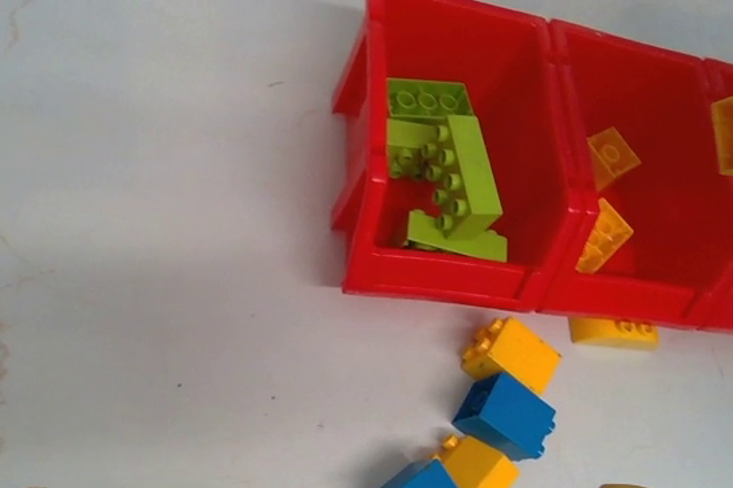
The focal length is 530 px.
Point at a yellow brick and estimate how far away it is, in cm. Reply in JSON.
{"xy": [480, 469], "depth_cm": 27.1}
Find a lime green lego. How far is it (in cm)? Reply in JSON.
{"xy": [417, 101], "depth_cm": 35.4}
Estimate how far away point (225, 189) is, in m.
0.320
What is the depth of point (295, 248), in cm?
31.8
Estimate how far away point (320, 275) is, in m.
0.317
